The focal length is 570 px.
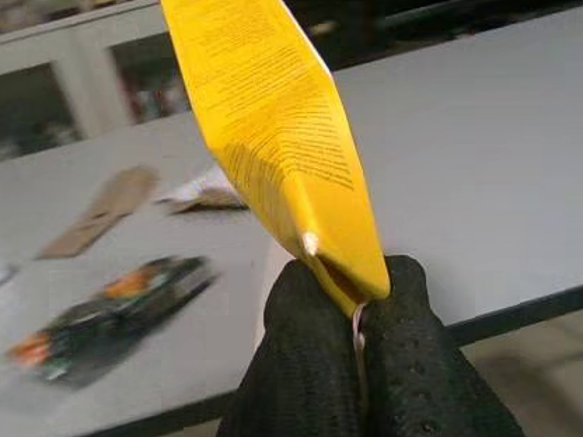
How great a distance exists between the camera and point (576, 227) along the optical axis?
0.333m

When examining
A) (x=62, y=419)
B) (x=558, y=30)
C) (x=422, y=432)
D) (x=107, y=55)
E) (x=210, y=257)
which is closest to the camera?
(x=422, y=432)

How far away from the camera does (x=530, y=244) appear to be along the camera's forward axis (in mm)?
328

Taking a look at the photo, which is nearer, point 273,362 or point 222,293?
point 273,362

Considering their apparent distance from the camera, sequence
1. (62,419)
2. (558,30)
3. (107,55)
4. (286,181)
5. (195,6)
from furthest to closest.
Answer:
(107,55) → (558,30) → (62,419) → (195,6) → (286,181)

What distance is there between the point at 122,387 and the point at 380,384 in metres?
0.256

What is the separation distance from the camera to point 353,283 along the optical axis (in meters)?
0.084

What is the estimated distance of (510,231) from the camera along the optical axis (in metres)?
0.345

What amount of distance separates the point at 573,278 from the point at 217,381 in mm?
191

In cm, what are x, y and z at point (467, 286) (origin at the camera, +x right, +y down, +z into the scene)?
(9.5, 3.7, 30.5)

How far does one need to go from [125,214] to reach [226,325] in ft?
0.809

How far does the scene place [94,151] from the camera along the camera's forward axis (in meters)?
0.792

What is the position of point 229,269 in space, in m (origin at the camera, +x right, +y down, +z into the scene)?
(-0.043, 0.035, 0.387)

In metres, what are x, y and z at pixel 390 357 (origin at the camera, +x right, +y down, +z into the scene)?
(0.012, 0.017, 0.069)

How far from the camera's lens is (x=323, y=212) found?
0.090 meters

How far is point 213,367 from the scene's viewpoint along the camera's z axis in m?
0.292

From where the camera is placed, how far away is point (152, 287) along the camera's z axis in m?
0.334

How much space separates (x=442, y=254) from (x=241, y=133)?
253 mm

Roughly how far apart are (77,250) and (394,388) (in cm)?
46.2

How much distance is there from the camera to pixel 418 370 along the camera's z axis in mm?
66

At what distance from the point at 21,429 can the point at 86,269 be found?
183mm

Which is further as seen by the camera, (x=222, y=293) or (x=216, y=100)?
(x=222, y=293)
